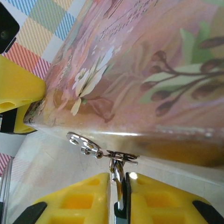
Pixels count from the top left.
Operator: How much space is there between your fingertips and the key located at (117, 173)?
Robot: Roughly 1.3 centimeters.
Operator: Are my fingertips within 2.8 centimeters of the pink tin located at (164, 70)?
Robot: nope
